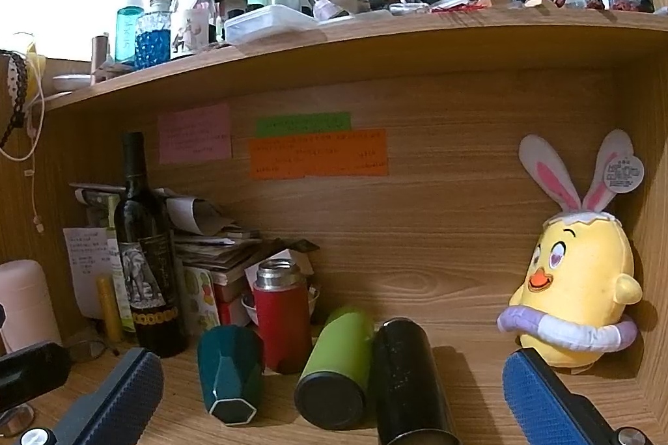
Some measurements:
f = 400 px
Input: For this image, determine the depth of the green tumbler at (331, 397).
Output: about 34cm
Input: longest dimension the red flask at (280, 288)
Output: about 14cm
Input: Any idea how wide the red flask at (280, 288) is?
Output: about 6cm
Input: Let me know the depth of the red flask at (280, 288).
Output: about 44cm
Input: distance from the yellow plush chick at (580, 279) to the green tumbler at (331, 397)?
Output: about 27cm
